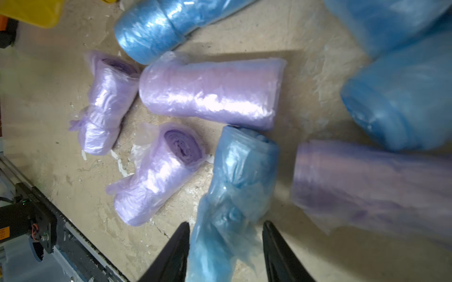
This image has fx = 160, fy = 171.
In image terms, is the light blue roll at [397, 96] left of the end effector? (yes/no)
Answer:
No.
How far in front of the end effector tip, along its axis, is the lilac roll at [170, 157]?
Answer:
1.3 inches.
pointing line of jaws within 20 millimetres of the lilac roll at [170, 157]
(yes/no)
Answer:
No.
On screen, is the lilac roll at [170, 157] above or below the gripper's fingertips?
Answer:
Above.
